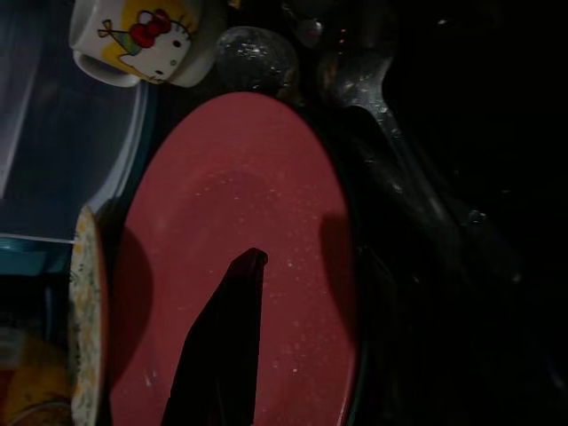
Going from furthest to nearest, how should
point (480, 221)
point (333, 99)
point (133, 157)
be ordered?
point (133, 157) → point (333, 99) → point (480, 221)

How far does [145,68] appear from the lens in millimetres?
236

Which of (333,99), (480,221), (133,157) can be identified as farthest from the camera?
(133,157)

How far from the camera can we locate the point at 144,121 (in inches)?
11.72

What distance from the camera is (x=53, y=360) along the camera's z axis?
33.6 cm

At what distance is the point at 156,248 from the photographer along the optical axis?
0.26 meters

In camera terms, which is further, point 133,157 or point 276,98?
point 133,157

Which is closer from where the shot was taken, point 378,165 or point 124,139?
point 378,165

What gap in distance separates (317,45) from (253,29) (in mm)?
38

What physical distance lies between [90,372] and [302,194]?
223mm

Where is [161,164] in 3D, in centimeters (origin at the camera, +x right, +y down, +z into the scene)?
(-8.7, -3.2, 25.1)

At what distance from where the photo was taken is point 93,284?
270mm

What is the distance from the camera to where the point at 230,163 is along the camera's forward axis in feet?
0.67

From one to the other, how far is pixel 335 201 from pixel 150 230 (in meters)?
0.18

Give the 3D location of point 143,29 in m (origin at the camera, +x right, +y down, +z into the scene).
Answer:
(-0.085, -0.107, 0.214)

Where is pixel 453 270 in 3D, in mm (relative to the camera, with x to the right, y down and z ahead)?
(54, 19, 117)

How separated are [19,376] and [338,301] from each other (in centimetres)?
33.1

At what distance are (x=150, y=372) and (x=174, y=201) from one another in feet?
0.36

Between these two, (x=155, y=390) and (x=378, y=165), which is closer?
(x=378, y=165)

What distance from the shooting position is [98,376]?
0.25 meters

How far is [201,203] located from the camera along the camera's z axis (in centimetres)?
23.1

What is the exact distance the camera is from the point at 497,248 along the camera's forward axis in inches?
4.35

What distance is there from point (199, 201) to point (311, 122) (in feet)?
0.37
